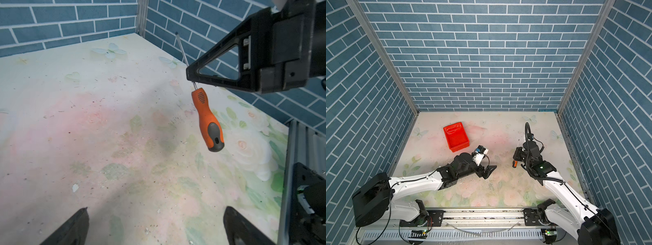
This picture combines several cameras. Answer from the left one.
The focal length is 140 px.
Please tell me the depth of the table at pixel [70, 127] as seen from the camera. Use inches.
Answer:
10.3
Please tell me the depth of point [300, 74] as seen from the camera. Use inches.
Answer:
4.2
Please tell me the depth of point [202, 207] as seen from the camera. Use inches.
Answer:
9.2
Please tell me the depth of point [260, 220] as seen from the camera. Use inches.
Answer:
9.8
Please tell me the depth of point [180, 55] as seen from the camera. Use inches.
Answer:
24.6
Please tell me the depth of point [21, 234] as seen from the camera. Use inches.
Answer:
6.1
